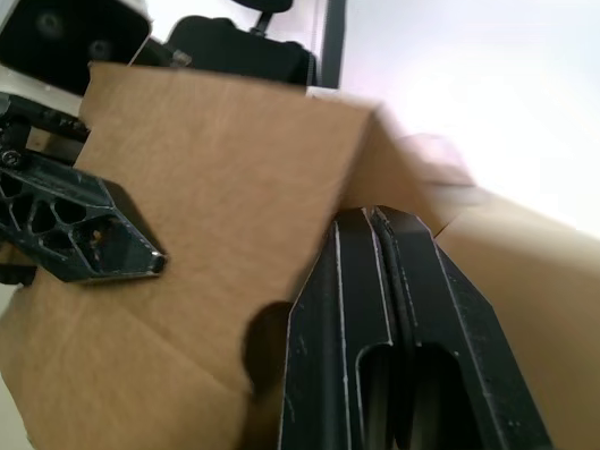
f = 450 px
### How far into the scene is the cardboard near (210, 201), counting from the camera? Use a full sentence.
The cardboard near (210, 201) lies at roughly 10.5 centimetres from the camera.

### Where along the depth axis is point (331, 117), counting from the camera? Use a full sentence.
Point (331, 117) appears at a camera distance of 9.1 centimetres.

### What distance separates point (221, 134) from the camera? Use a full sentence.
The camera depth at point (221, 134) is 10.8 centimetres.

### I'm trying to tell which is farther from the camera, point (6, 146) or point (321, 133). Use a full sentence.
Measured from the camera, the farther of point (6, 146) and point (321, 133) is point (6, 146).

### Judging from the image, how far is point (30, 364) from the cardboard near (210, 201)? Use a full sentence.
The estimated distance from the cardboard near (210, 201) to point (30, 364) is 8.2 centimetres.

### How far back from the lens is point (78, 91)? Use a full sentence.
Looking through the camera, point (78, 91) is about 17.0 centimetres away.

### I'm trying to tell which is farther from the camera, point (120, 251) or point (30, 364). Use a full sentence.
In this photo, of point (120, 251) and point (30, 364), the more distant one is point (30, 364).

